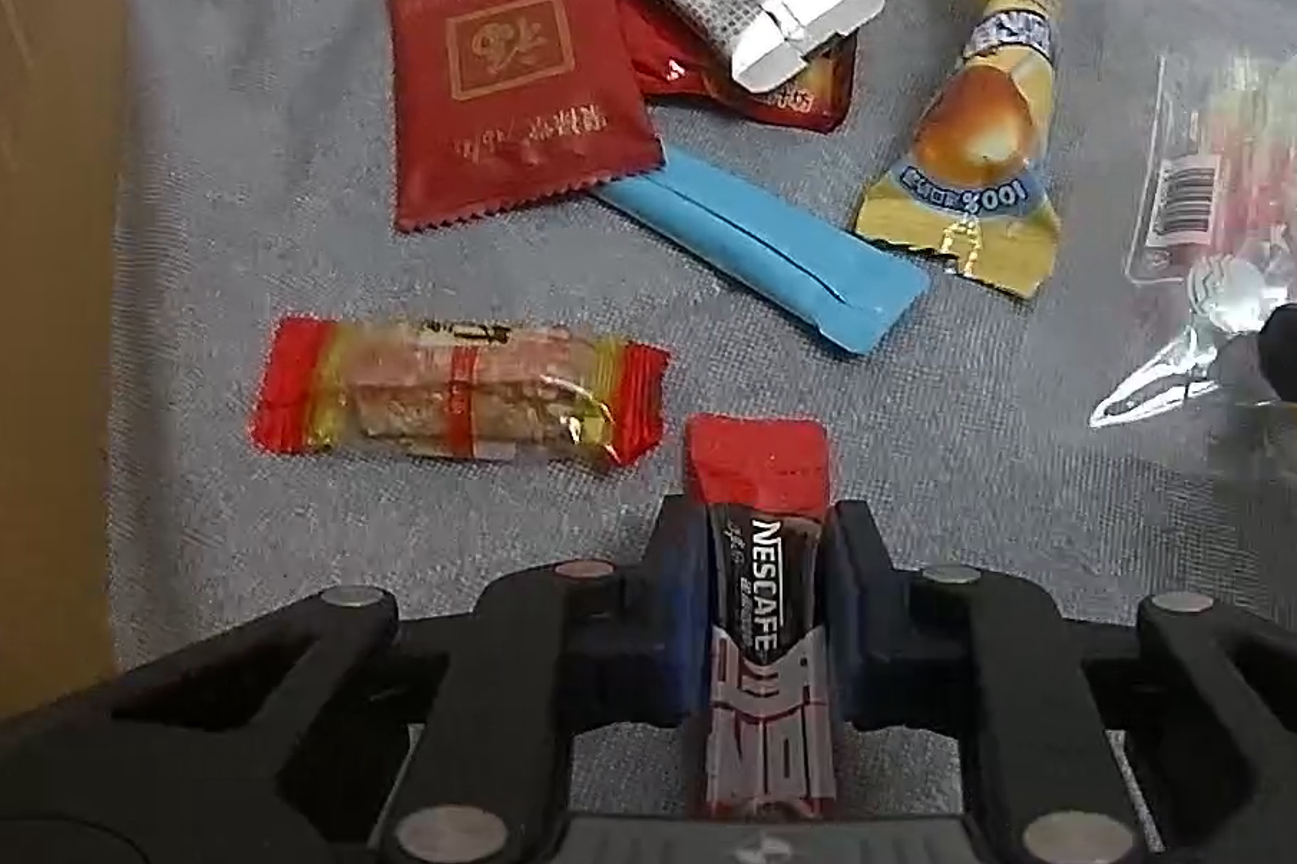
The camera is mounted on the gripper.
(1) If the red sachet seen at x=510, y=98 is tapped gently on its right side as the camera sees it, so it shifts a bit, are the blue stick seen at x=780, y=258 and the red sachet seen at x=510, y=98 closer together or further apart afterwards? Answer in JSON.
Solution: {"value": "further apart"}
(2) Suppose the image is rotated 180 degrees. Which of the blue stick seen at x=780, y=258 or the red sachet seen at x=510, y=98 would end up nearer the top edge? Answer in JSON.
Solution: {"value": "the blue stick"}
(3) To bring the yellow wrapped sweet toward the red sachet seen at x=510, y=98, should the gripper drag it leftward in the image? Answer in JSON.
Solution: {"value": "yes"}
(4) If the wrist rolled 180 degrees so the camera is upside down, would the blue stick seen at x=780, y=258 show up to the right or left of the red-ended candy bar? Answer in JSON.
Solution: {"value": "left"}
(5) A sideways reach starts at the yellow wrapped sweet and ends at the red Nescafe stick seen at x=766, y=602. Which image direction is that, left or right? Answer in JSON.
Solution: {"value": "left"}
